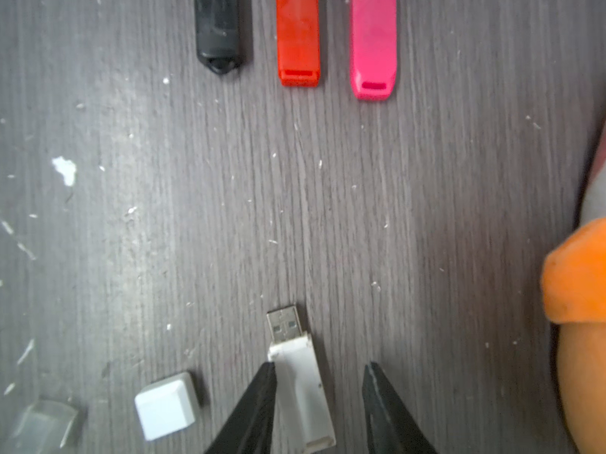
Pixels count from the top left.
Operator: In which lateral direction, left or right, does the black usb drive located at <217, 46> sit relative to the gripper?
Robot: left
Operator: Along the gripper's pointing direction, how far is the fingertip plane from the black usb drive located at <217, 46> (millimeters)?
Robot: 54
